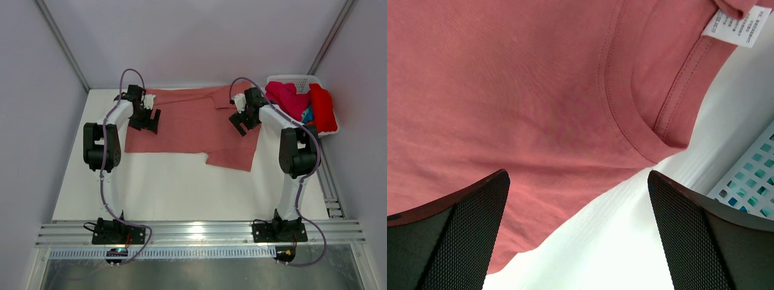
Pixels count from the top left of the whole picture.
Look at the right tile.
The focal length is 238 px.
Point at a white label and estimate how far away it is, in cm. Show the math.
Position in the image: (738, 23)
Edges: (714, 15), (761, 29)
Apparent span = sqrt((761 - 714)^2 + (29 - 15)^2) = 49 px
True span ≈ 3.2 cm
Depth = focal length * true span / apparent span = 238 * 3.2 / 49 = 15.5 cm
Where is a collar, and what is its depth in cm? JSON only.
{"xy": [629, 121], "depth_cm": 17.8}
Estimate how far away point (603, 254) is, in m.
0.243
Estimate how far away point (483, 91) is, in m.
0.151
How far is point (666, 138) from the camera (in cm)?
19.0
